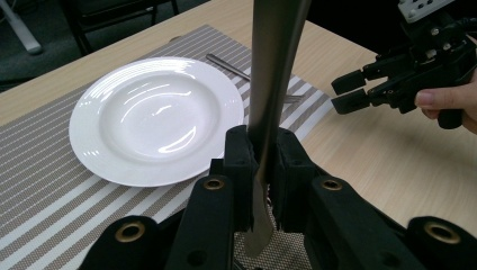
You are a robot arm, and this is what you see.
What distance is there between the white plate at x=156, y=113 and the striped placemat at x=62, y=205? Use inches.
6.0 inches
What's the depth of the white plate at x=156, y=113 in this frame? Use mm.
339 millimeters
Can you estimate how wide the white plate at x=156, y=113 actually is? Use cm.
20.6 centimeters
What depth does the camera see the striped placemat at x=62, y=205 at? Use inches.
10.5 inches
